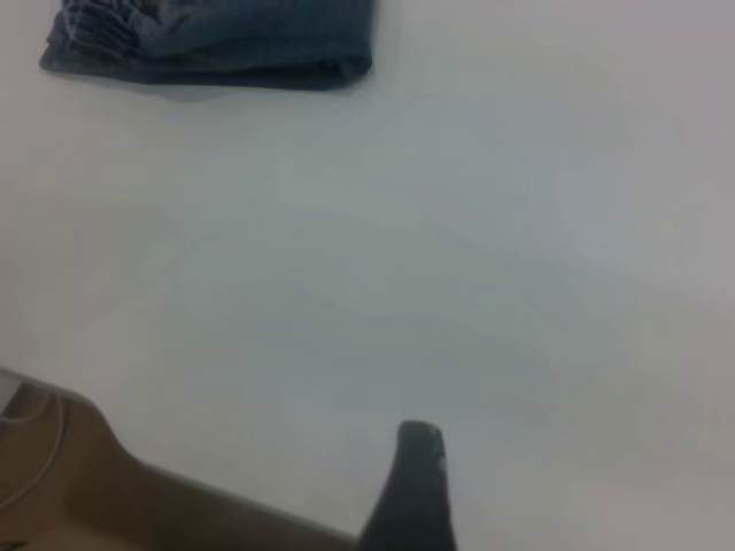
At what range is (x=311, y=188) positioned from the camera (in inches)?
19.40

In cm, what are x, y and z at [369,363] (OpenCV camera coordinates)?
(0.4, 5.0, 42.4)

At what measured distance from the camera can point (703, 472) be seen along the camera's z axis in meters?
0.380

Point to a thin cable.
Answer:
(60,432)

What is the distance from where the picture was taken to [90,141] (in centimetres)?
53.0

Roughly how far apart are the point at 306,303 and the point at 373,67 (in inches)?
8.31

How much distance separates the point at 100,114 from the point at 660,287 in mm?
422

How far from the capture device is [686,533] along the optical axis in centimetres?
36.6

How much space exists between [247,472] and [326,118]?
26.5 cm

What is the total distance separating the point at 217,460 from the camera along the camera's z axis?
403 millimetres

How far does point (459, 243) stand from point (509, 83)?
14.8cm

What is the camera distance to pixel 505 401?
0.407 meters

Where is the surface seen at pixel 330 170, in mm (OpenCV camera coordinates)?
(-23, -79, 500)

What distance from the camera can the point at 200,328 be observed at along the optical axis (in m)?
0.444

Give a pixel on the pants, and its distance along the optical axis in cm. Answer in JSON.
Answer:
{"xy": [218, 46], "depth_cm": 52.7}

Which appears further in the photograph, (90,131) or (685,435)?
(90,131)

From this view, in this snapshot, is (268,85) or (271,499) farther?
(268,85)

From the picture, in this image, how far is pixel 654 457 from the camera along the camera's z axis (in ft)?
1.266
